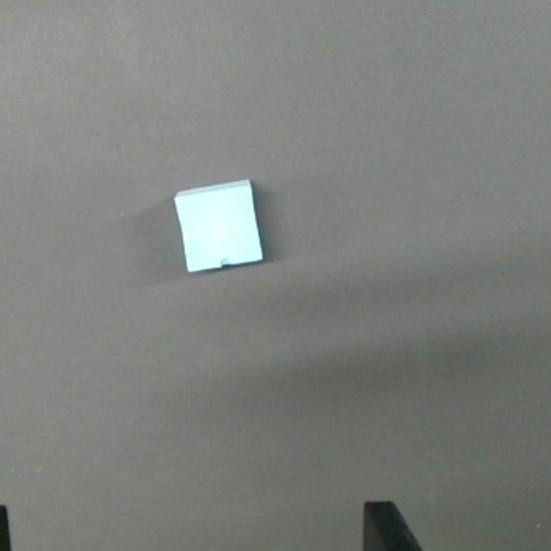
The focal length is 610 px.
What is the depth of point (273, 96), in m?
0.503
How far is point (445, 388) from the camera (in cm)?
57.0
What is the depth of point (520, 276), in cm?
54.3
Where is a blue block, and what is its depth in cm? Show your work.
Location: (216, 213)
Edges: (212, 187), (225, 265)
Size in pixels = √((225 - 212)² + (265 - 187)²) = 79 px
True size ≈ 6.2 cm
Depth = focal length × true size / size in pixels = 610 × 6.2 / 79 = 47.9 cm
